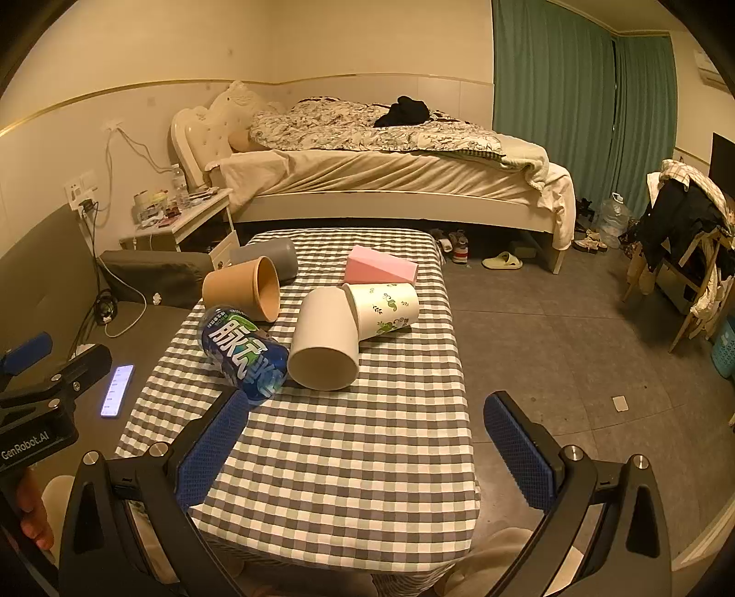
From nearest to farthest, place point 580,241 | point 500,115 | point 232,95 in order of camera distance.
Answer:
point 232,95, point 580,241, point 500,115

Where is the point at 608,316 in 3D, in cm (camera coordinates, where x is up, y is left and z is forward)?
(-4.4, -128.1, 109.6)

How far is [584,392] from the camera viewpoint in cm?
79.3

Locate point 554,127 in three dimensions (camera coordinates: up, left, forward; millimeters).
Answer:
(1859, -1923, 1990)

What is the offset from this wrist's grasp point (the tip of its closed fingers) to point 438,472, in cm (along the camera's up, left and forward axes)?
(-11.1, -6.2, 8.8)

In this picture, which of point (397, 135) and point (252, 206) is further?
point (252, 206)

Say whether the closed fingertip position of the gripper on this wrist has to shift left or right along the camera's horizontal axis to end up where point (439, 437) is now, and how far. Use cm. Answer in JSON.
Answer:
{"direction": "right", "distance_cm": 6.8}

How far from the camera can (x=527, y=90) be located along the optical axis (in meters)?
1.814

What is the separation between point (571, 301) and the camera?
3.923ft

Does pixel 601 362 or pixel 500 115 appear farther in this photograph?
pixel 500 115

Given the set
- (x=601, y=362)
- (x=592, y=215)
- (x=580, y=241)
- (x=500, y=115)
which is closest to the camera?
(x=601, y=362)

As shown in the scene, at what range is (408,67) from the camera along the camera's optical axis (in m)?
1.866

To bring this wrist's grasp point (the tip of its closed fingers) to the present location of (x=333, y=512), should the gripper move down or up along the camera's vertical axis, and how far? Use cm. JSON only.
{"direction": "down", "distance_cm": 13.5}

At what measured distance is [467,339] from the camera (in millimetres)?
1045

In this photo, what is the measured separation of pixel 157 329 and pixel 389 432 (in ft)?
2.467

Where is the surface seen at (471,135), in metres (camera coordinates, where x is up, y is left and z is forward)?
(0.849, -0.509, 1.138)

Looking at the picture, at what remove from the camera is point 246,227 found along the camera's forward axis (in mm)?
1560

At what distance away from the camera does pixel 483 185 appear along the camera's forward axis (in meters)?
1.177

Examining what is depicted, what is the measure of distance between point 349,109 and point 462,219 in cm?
112.8

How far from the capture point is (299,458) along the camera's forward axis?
0.232 metres

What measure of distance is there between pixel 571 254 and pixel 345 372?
2004 mm

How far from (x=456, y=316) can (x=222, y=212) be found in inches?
48.40

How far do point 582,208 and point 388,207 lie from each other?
254.7cm

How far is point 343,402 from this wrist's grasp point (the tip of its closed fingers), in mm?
166

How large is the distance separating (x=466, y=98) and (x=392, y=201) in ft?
5.984

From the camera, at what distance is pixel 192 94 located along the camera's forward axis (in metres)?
1.072

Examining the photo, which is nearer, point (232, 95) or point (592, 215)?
point (232, 95)
